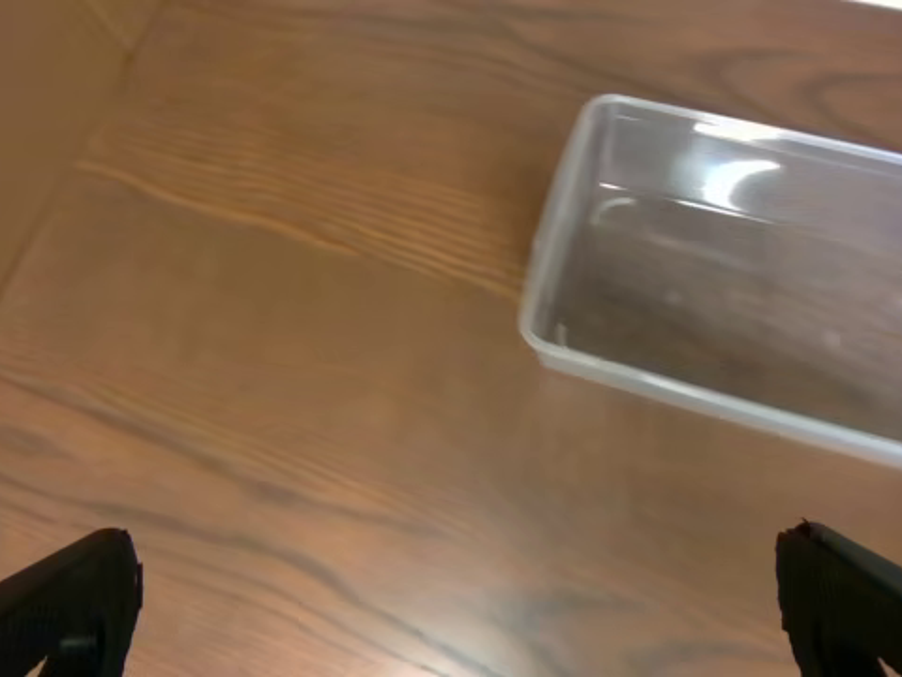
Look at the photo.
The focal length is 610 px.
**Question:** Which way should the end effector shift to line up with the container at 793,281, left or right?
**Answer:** right

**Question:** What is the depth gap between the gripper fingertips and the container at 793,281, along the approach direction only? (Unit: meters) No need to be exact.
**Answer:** 0.37 m

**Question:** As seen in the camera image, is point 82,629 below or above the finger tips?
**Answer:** below

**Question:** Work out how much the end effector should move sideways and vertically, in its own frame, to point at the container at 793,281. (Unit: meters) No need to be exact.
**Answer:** 0.24 m right, 0.09 m down

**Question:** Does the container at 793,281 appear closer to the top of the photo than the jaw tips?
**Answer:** yes

